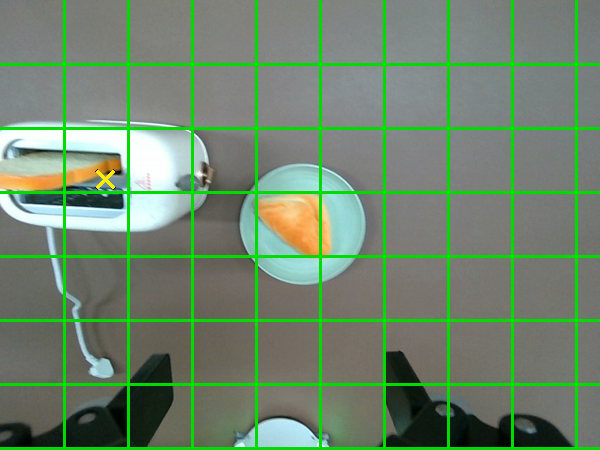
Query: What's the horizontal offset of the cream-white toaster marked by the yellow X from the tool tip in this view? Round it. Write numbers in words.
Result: left twenty-three centimetres
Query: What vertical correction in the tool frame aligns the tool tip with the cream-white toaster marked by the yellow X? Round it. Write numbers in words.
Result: up seven centimetres
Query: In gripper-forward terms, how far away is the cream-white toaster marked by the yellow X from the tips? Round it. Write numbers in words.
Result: twenty-nine centimetres
